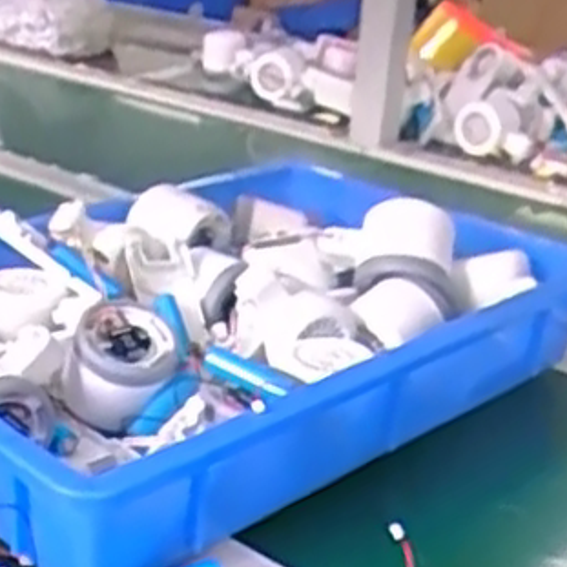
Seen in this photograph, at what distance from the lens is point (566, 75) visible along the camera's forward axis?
1336 mm

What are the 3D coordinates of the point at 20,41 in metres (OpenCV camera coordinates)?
(-0.360, -0.333, 1.515)

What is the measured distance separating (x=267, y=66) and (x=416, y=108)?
186mm

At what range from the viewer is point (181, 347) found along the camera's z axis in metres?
0.609

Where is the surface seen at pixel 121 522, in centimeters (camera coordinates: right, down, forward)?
(-6.8, 10.1, 45.8)

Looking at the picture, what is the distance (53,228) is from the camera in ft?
2.196

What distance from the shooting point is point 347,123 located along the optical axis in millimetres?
1198

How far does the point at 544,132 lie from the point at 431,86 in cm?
13.3

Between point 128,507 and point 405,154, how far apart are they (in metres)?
0.799

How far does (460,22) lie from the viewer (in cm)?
129.7

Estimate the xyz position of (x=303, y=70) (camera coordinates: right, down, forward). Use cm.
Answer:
(2.2, -24.9, 131.7)

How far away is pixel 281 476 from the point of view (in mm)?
541

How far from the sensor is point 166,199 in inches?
29.03

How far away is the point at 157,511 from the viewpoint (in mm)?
466

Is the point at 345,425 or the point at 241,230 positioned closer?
the point at 345,425

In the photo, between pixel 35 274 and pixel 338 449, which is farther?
pixel 35 274

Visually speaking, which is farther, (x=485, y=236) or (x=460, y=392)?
(x=485, y=236)

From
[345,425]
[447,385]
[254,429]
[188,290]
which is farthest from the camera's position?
[188,290]

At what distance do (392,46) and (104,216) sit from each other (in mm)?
514

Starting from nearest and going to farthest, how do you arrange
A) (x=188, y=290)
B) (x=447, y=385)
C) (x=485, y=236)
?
1. (x=447, y=385)
2. (x=188, y=290)
3. (x=485, y=236)

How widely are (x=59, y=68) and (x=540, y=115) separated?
0.680m

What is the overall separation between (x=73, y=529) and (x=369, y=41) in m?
0.791

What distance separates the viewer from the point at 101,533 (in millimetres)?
462
